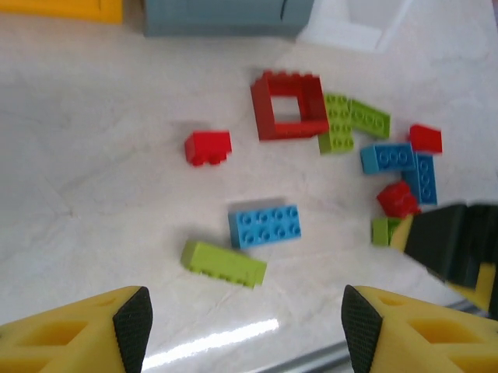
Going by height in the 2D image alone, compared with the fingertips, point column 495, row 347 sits lower.
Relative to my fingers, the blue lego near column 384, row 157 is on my right.
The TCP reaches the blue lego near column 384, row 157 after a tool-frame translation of 160 mm right, 49 mm down and 259 mm forward.
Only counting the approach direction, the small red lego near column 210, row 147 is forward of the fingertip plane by 169 mm.
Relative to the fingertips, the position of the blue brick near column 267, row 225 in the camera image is higher.
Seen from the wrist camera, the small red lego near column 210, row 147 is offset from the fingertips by 28 mm left.
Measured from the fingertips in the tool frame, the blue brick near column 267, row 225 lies 20 mm right, 78 mm down and 162 mm forward.
